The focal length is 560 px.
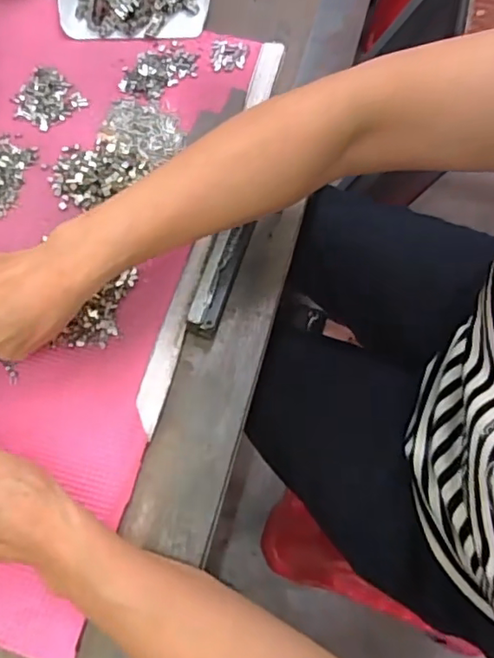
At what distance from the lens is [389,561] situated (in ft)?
1.940

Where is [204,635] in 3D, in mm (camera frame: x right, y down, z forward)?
(-27, 159, 332)

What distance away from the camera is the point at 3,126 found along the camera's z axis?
0.464 metres

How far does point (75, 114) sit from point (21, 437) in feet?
0.937

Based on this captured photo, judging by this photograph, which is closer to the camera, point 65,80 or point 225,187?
point 225,187

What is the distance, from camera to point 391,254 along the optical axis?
63.1cm

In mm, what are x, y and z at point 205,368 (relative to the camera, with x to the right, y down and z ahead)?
(-35, 25, 436)

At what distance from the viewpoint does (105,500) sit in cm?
39.0

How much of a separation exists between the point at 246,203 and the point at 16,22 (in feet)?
1.182

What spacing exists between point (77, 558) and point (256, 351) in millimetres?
187

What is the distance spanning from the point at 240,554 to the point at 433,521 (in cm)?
61.6

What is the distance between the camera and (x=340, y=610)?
1.054 meters

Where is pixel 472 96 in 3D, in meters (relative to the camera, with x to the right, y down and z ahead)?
(0.125, -0.133, 0.313)

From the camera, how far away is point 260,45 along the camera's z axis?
51.1 cm

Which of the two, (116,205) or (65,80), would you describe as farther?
(65,80)

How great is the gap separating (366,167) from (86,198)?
22.6cm

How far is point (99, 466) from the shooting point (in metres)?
0.398

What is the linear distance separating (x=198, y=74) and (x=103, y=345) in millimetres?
275

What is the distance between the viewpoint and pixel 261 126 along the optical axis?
1.142 ft

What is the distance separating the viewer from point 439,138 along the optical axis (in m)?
0.337
